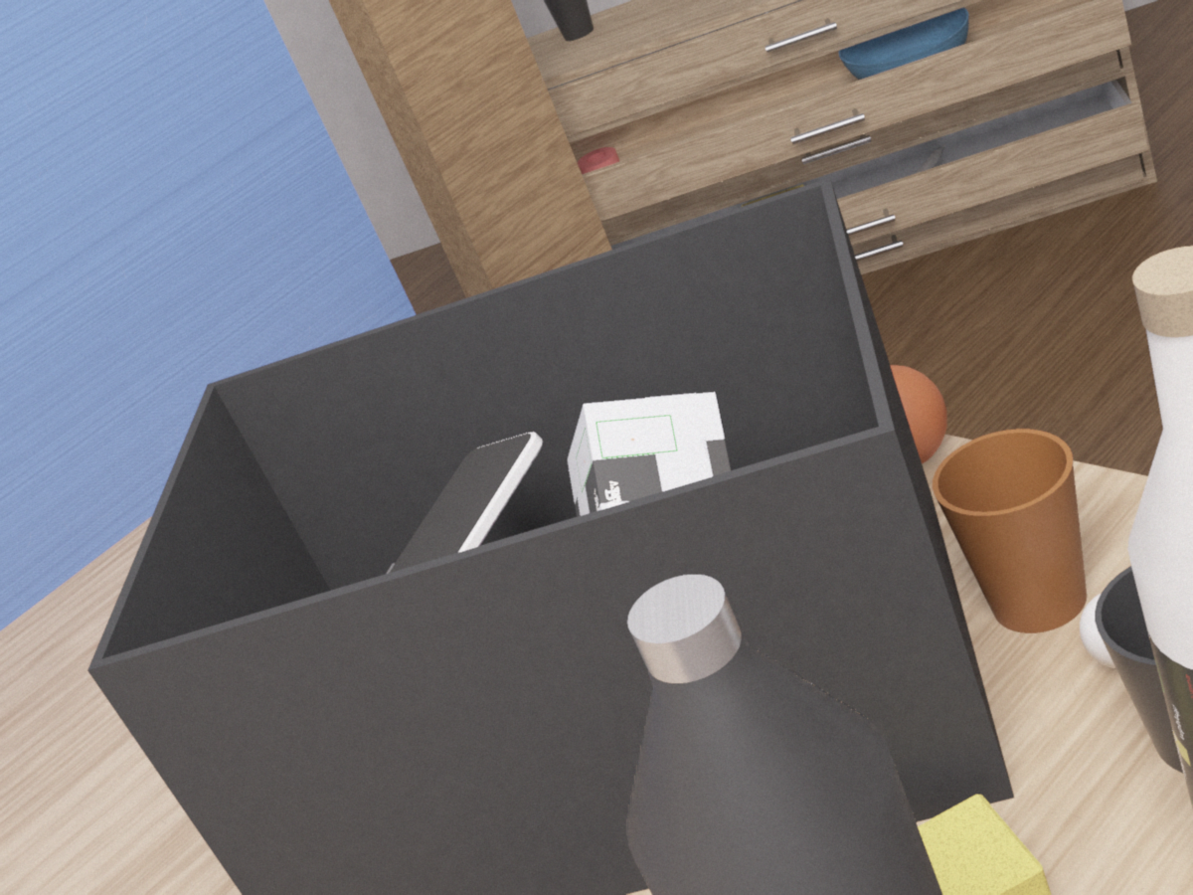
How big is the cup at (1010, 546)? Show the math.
Physical size ~ 10.6 cm
Opposite edges: (998, 432), (1019, 631)
Size in pixels = sqrt((1019 - 998)**2 + (631 - 432)**2) = 200 px
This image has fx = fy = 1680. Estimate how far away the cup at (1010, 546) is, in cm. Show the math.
Depth = focal length * physical size / size in pixels = 1680 * 10.6 / 200 = 89.0 cm
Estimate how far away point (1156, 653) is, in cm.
64.2
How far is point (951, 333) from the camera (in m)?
2.425
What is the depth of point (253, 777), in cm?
80.1
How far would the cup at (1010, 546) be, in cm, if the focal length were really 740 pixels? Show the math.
Depth = focal length * physical size / size in pixels = 740 * 10.6 / 200 = 39.2 cm
